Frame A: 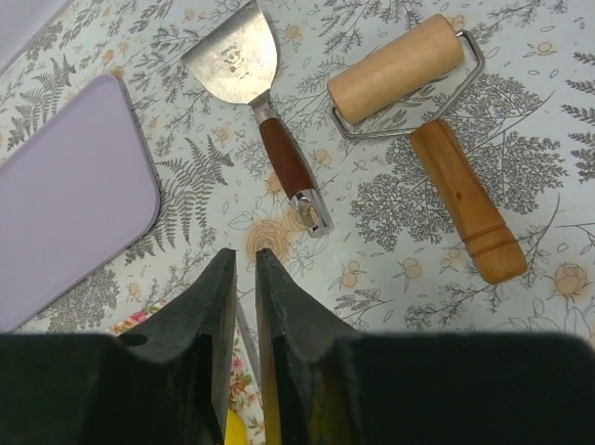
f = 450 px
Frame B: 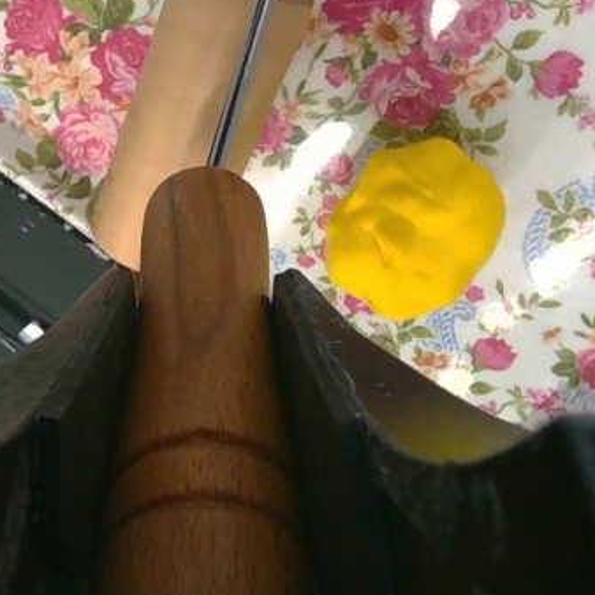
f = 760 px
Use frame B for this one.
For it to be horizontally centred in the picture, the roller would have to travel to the right.
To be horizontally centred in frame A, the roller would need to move left.
